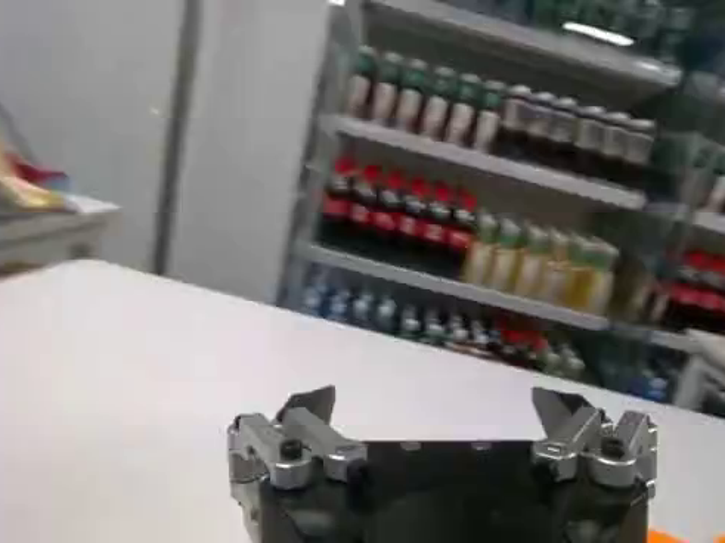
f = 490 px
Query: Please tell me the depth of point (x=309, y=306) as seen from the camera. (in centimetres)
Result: It's about 141.8 centimetres away.
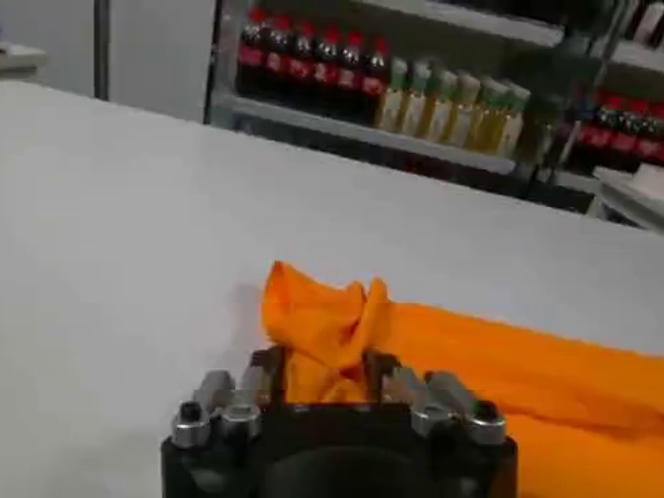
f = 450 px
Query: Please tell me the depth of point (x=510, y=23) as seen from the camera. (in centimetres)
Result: It's about 123.5 centimetres away.
